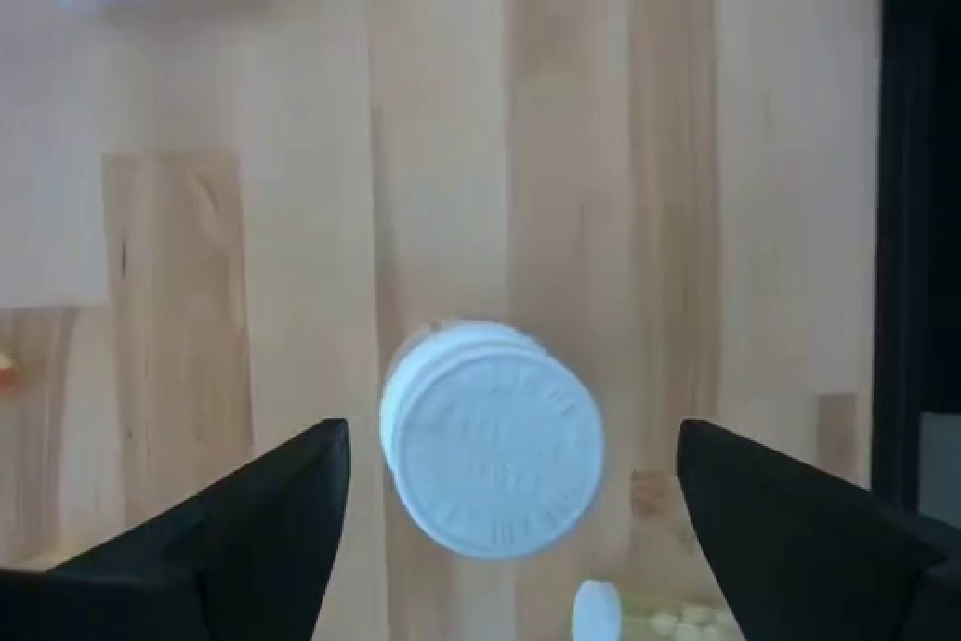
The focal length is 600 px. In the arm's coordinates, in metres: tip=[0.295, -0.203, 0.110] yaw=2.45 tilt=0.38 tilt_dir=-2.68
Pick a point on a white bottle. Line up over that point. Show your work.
White bottle: at (491, 437)
Spot straight below the gripper: (499, 431)
Error right in the image ≈ -0.002 m
Error up in the image ≈ -0.001 m
Image right, in the arm's axes = (cos(yaw), sin(yaw)) = (cos(2.45), sin(2.45)) = (-0.770, 0.638)
Image up, in the arm's axes = (-sin(yaw), cos(yaw)) = (-0.638, -0.770)
Move = error right · image right + error up · image up = -0.002 · (-0.770, 0.638) + (-0.001) · (-0.638, -0.770) = (0.002, -0.001) m
Target = tip + move = (0.295, -0.203) + (0.002, -0.001) = (0.297, -0.204) m
Length of the move = √(0.002² + (-0.001)²) = 0.002 m
Already lined up (within 0.02 m)? 0.002 < 0.02, so yes
